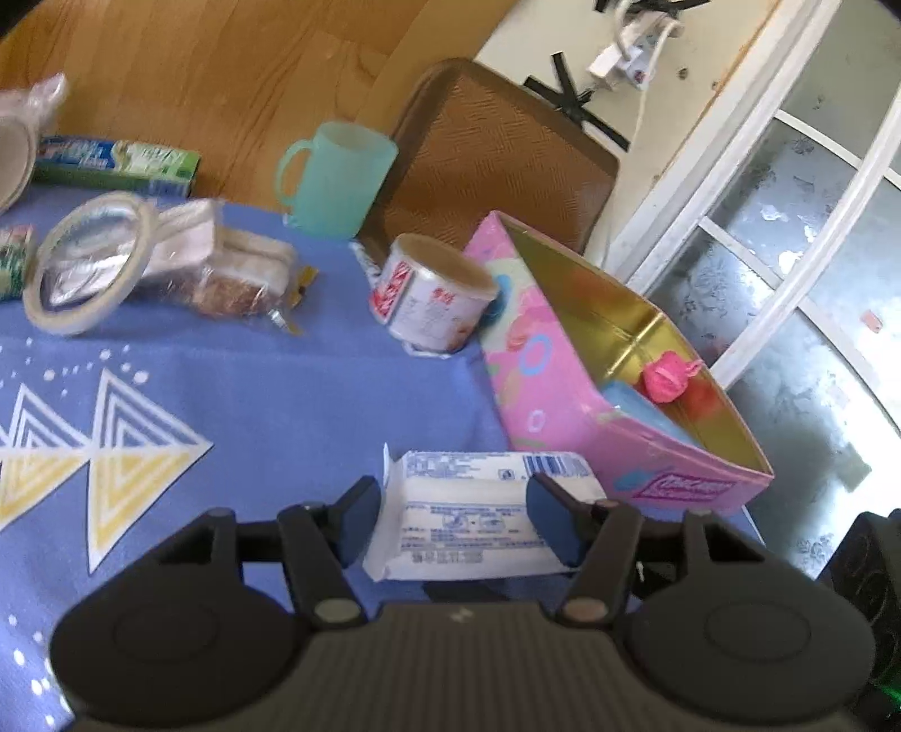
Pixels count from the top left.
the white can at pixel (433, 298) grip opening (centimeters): 7.8
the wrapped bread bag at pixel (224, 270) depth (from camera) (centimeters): 19.4
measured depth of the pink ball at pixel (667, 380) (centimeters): 44.7
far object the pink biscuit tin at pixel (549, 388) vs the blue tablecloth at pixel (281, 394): pink biscuit tin
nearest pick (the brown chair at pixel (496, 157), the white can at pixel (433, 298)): white can
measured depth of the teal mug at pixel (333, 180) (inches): 12.9
